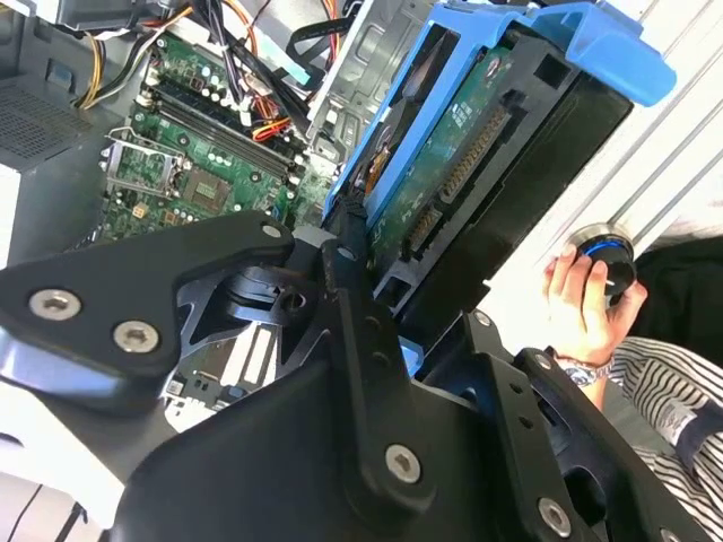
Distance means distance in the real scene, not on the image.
Straight-line distance, pixel (674, 405) to pixel (188, 474)? Round it.

32 in

distance camera pixel (271, 308)
Round it.

4 in

What's the distance to pixel (674, 405) from the camera position? Round it.

27 in

How far back from the lens is pixel (188, 474)? Round it.

2 in

Range to pixel (133, 298)? Round it.

3 in

